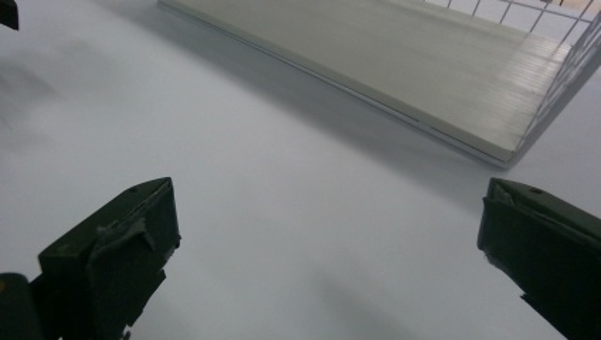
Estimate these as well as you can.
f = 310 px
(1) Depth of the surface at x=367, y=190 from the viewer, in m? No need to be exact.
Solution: ~0.19 m
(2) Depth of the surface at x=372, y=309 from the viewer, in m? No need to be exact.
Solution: ~0.15 m
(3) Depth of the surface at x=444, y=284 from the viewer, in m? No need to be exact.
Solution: ~0.16 m
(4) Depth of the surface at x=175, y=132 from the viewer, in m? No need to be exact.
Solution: ~0.23 m
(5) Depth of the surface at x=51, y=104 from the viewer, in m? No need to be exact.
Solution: ~0.25 m
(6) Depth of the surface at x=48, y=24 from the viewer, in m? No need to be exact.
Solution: ~0.33 m
